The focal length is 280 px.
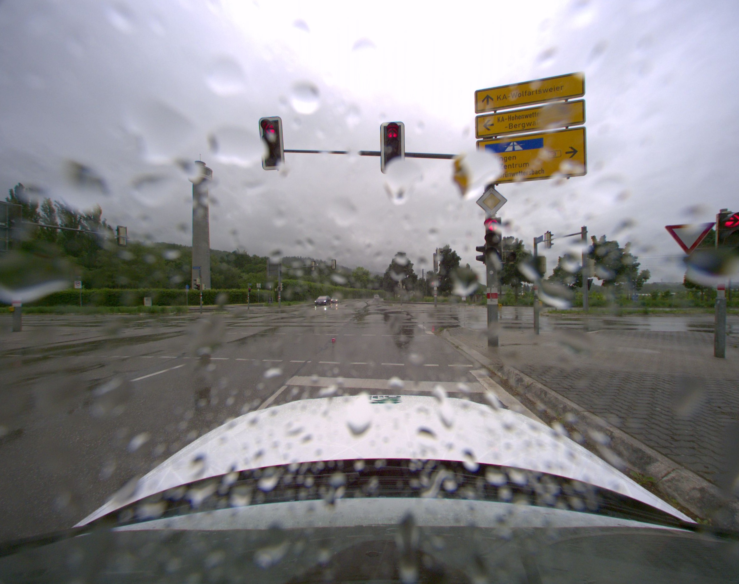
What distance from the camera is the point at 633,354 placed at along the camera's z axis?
6.52 m

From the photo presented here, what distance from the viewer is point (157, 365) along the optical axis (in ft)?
19.9

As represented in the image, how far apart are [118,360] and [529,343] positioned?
10.6 m

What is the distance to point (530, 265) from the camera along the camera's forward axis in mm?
38563

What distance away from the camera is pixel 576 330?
10.7 metres

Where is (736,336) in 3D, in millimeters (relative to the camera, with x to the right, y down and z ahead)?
(10931, 1386, 8368)

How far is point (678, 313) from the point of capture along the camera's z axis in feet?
53.0

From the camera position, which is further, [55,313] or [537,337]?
[55,313]

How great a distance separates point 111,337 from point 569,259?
2360 inches

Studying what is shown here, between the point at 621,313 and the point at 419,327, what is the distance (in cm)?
1344

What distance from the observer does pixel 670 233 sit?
6.79m

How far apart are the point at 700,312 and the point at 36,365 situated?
1121 inches

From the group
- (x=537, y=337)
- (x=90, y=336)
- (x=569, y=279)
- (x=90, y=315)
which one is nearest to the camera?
(x=537, y=337)

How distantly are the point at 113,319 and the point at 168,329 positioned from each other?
2013 cm

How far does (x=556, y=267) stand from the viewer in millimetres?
51693

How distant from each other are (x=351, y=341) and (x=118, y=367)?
18.2 feet

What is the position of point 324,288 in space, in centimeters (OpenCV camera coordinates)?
(-1182, -35, 6434)

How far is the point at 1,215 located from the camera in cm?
1295

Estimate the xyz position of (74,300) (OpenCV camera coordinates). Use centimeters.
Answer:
(-4308, 144, 3966)

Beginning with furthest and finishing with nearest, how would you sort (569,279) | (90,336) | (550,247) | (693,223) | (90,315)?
(569,279) → (90,315) → (550,247) → (90,336) → (693,223)

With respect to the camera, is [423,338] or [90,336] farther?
[90,336]

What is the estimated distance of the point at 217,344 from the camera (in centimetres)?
874

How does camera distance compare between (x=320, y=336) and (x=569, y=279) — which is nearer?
(x=320, y=336)
